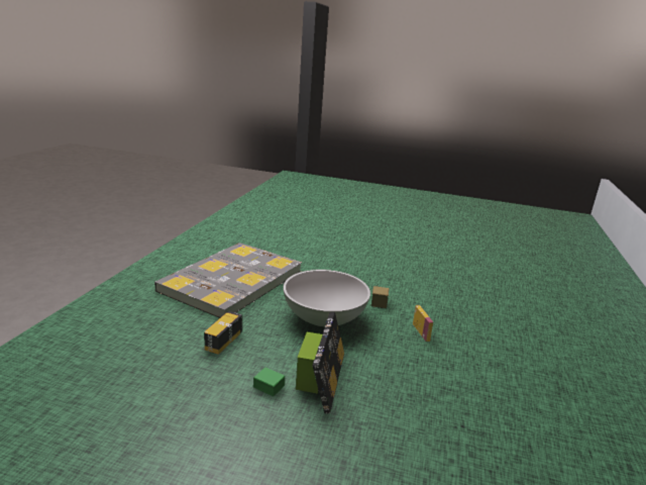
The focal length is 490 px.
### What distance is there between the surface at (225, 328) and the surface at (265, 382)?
around 5 in

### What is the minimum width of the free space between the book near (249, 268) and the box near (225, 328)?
around 1 in

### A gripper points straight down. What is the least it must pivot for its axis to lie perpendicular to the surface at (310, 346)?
around 0 degrees

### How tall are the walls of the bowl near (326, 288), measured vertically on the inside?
around 2 in

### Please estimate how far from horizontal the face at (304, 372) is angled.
around 90 degrees

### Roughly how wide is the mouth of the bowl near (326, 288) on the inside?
around 6 in

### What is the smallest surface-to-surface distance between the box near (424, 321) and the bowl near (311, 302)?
around 3 in

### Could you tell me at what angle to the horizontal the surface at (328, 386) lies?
around 75 degrees

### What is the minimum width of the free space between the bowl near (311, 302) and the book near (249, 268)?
around 3 in

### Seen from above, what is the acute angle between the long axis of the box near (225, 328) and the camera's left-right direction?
around 69 degrees

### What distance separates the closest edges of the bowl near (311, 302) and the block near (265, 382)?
around 5 in

